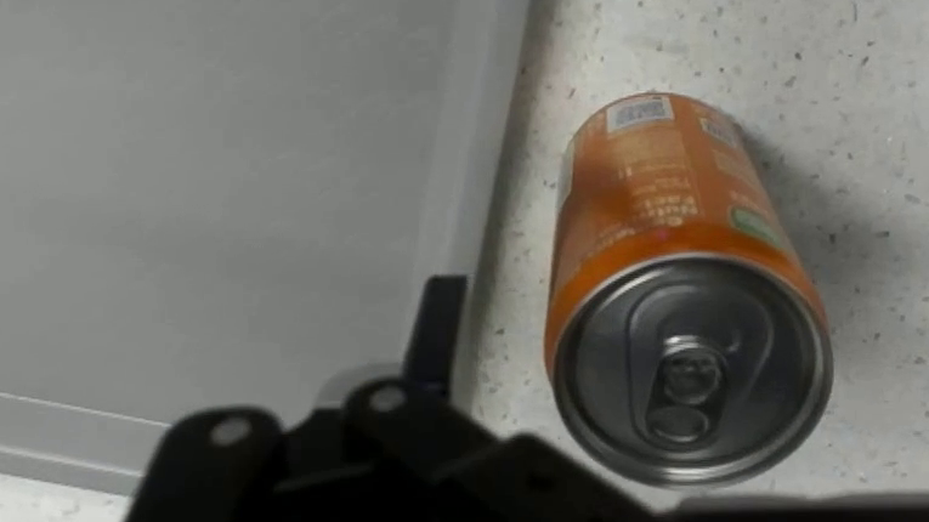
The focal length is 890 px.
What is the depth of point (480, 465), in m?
0.093
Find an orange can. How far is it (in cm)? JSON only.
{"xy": [687, 339], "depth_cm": 17.0}
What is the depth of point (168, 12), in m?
0.248
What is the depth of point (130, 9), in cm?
24.8
